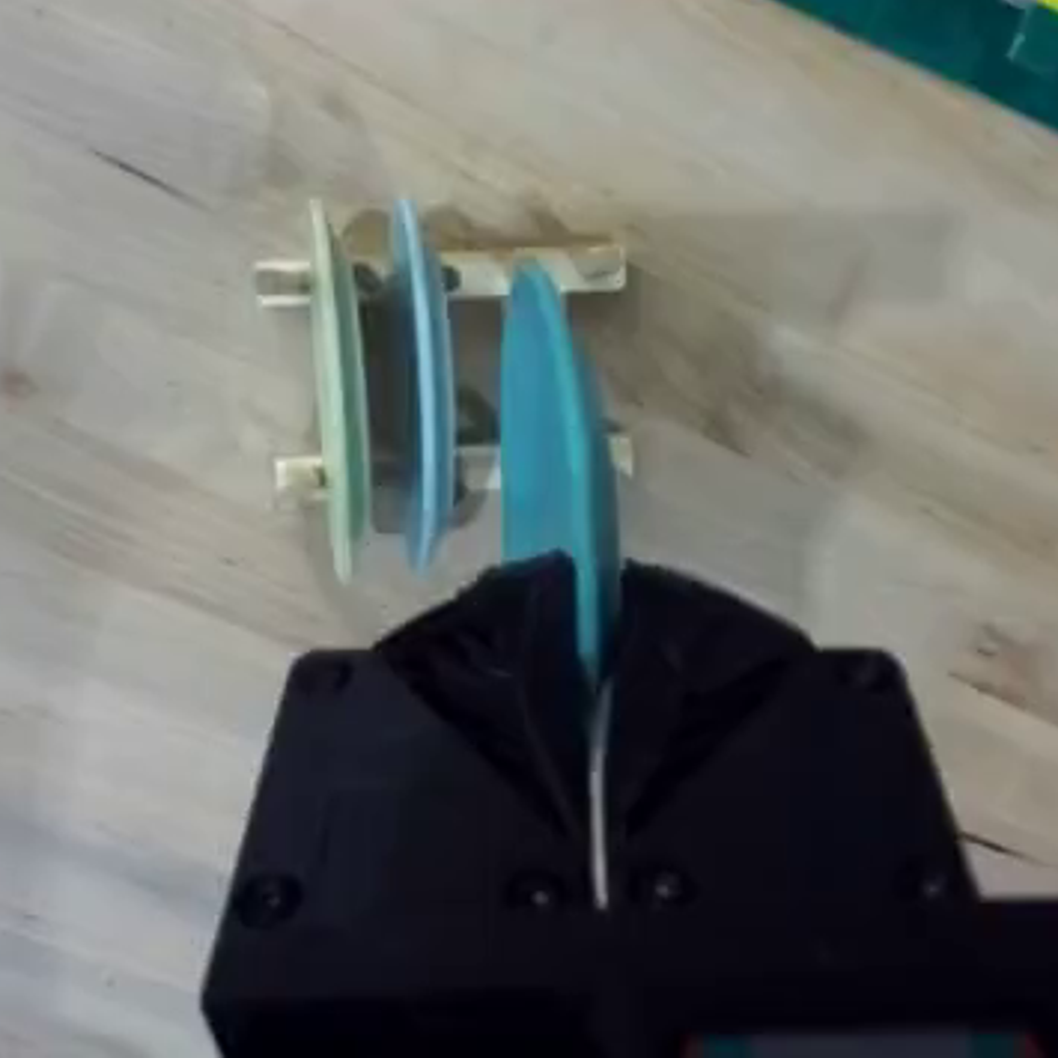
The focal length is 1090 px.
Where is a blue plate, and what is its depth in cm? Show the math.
Position in the image: (424, 329)
Opposite edges: (415, 209), (436, 551)
Size in the image = sqrt((436 - 415)**2 + (551 - 209)**2) = 343 px
Real size ~ 9.3 cm
Distance = focal length * real size / size in the image = 1090 * 9.3 / 343 = 29.6 cm
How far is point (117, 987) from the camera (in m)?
0.423
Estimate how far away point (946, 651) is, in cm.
43.6
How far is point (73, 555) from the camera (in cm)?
39.1
